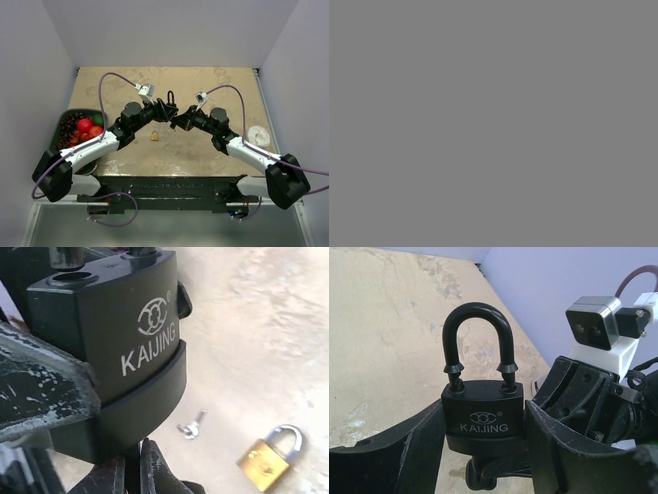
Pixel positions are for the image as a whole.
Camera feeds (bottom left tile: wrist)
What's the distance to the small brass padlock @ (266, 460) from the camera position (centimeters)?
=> 32.7 cm
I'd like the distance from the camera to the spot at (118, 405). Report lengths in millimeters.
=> 101 mm
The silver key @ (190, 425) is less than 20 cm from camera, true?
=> No
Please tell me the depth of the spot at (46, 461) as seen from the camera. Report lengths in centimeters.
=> 56.0 cm
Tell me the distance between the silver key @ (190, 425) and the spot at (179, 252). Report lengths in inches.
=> 11.0 in
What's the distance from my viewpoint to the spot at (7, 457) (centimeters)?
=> 61.4 cm
